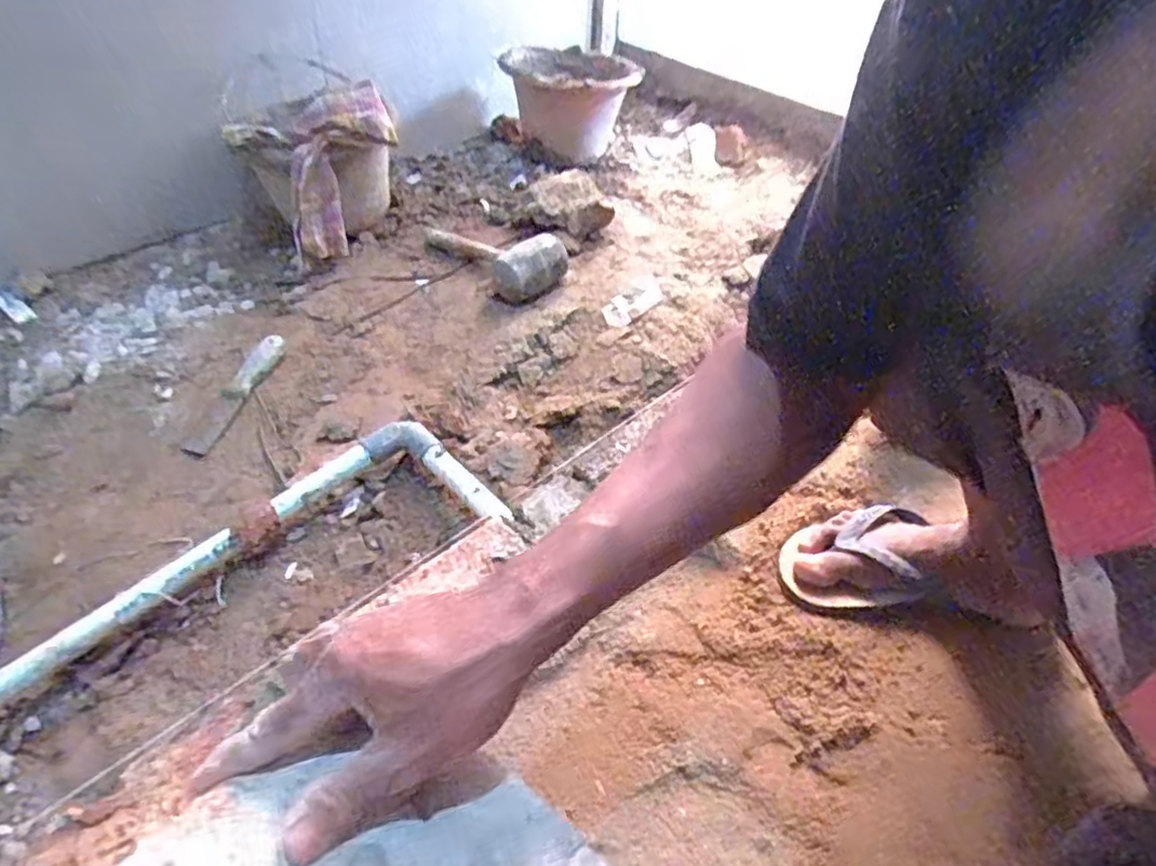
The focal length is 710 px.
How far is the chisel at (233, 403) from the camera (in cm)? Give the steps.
Edge pixels: (281, 336), (189, 455)
Real size ≈ 18.4 cm
Size in the image = √((281 - 189)² + (455 - 336)²) = 150 px
Distance = focal length × real size / size in the image = 710 × 18.4 / 150 = 87.1 cm
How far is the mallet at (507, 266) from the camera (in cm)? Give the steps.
Edge pixels: (425, 242), (565, 247)
Real size ≈ 21.4 cm
Size in the image = √((565 - 425)² + (247 - 242)²) = 140 px
Distance = focal length × real size / size in the image = 710 × 21.4 / 140 = 108.5 cm
